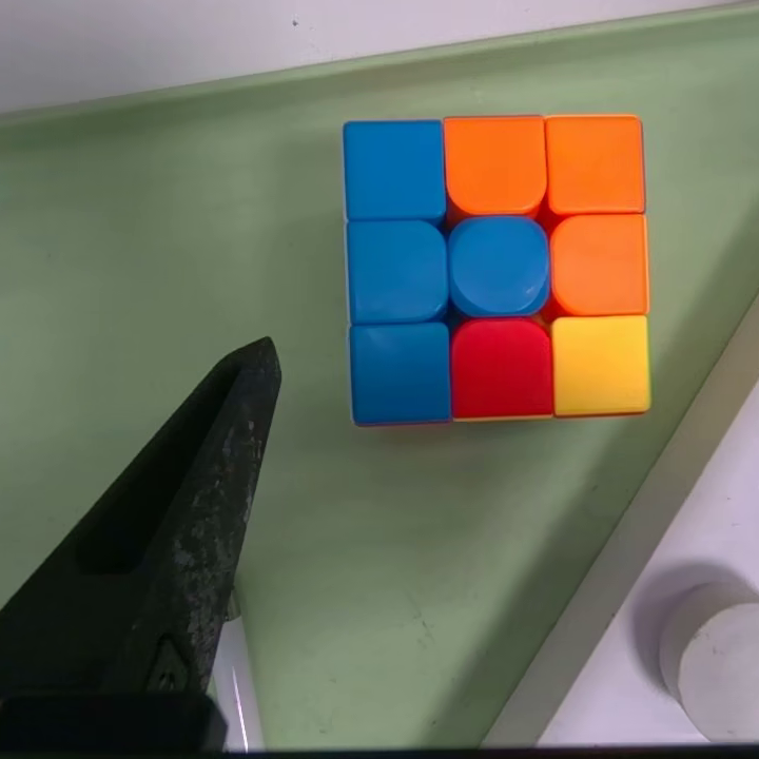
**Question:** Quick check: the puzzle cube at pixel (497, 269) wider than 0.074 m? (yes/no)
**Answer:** no

